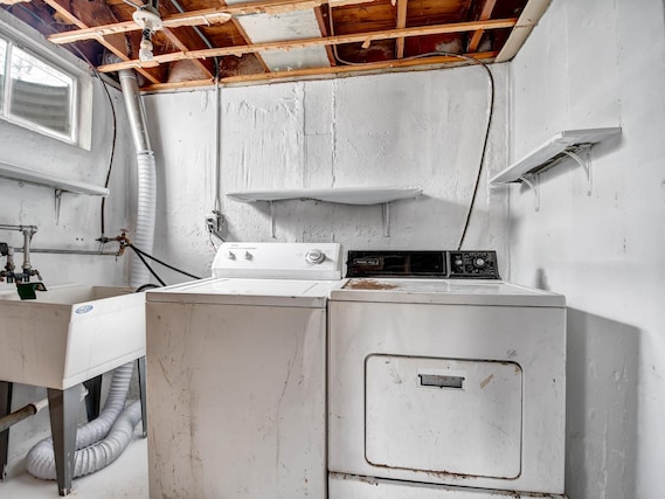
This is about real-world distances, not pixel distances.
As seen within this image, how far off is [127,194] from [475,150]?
2634 mm

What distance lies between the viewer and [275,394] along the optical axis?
1247mm

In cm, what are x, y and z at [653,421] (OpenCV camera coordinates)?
(97, 52, 100)

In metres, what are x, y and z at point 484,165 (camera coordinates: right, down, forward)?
(1.02, -0.57, 2.19)

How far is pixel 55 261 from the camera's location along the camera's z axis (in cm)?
191

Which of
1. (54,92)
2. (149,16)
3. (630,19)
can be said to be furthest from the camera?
(54,92)

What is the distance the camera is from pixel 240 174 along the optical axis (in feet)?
7.88

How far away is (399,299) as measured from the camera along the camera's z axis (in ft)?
3.95

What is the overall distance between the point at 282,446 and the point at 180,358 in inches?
21.3

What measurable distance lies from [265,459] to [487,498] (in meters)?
0.83

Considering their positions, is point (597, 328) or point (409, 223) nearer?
point (597, 328)

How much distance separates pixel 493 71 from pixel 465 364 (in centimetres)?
200

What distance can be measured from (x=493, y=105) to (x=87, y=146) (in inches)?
110

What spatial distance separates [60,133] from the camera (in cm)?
204

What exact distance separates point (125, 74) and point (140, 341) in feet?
6.24

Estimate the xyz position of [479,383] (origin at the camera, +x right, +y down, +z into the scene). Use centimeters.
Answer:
(53, 48, 116)

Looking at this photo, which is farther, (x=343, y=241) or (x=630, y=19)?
(x=343, y=241)

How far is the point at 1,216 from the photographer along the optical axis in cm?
164

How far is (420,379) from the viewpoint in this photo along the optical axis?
3.90ft

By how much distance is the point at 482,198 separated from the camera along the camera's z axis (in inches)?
86.6

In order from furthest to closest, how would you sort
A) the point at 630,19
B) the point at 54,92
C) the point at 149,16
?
the point at 54,92 > the point at 149,16 > the point at 630,19

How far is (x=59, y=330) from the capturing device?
140 cm

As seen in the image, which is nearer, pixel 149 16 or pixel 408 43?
pixel 149 16
